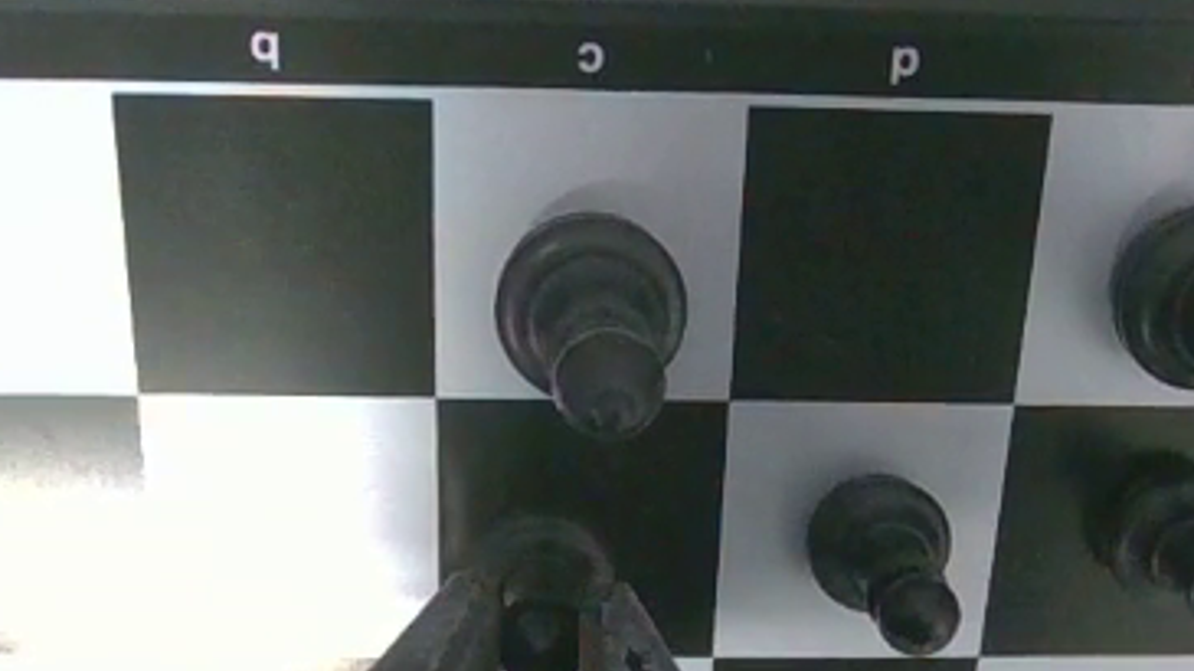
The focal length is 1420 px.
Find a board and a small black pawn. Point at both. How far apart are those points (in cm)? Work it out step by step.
Board: at (109, 184), depth: about 14.2 cm
Small black pawn: at (878, 528), depth: about 15.2 cm
Gap across the image: about 8.7 cm
Depth gap = 15.2 - 14.2 = 1.0 cm
Total distance = sqrt(gap across the image^2 + depth gap^2) = sqrt(8.7^2 + 1.0^2) = 8.8 cm
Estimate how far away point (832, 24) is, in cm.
14.0
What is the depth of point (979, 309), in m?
0.152
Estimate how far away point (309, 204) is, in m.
0.144
